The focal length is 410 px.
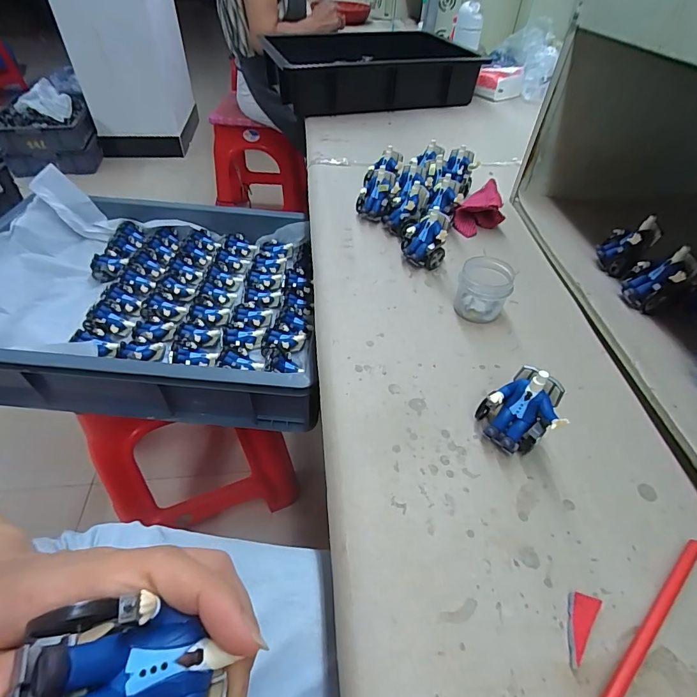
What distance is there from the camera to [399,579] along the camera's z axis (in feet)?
0.830

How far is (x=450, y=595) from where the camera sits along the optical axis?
24.9 cm

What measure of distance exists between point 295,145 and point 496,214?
1.257 metres

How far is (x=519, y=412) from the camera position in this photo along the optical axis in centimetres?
30.6

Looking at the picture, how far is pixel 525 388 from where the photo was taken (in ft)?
0.987

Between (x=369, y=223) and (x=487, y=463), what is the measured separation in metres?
0.366

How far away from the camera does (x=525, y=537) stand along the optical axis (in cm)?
27.5

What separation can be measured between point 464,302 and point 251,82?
1.510 m

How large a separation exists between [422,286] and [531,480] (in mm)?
236

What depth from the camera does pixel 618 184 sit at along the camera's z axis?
583mm

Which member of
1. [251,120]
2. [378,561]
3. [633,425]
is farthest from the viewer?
[251,120]

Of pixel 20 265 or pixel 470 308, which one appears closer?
pixel 470 308

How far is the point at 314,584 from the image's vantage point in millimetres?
343

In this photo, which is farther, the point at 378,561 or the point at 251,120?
the point at 251,120

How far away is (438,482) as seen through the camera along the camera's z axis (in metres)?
0.300

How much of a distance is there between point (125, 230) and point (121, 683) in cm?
85.6

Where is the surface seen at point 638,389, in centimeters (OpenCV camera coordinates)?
(25.1, 3.6, 35.5)

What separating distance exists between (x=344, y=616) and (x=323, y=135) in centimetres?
77.6

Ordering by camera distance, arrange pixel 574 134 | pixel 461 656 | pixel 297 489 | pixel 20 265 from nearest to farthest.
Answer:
pixel 461 656 → pixel 574 134 → pixel 20 265 → pixel 297 489

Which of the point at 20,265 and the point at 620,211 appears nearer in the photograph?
the point at 620,211

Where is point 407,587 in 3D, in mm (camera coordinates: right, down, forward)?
(36, 146, 250)

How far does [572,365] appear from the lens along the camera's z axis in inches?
15.20

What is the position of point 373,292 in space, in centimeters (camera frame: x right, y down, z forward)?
(2.8, -6.1, 44.7)
